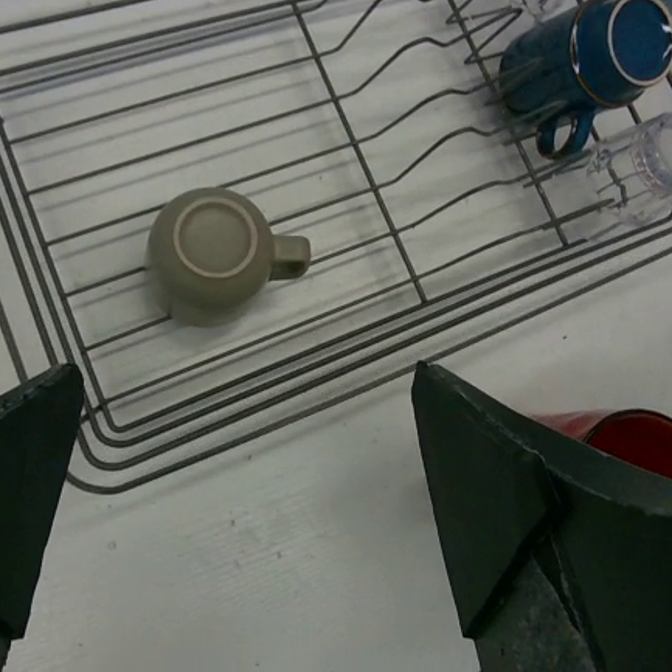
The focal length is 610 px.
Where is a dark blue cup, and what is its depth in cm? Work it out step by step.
Pixel: (593, 58)
Edge pixels: (549, 20), (625, 105)
Apparent size = sqrt((625 - 549)^2 + (105 - 20)^2) = 114 px
True size ≈ 6.7 cm
Depth = focal length * true size / apparent size = 610 * 6.7 / 114 = 35.9 cm
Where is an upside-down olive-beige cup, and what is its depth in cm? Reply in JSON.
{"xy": [211, 253], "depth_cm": 28.7}
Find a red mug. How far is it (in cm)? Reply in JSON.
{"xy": [630, 439], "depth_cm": 32.9}
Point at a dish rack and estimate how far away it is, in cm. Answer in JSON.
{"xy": [2, 290], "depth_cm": 33.4}
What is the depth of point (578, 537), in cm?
7.5
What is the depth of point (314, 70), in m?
0.398
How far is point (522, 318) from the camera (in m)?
0.398
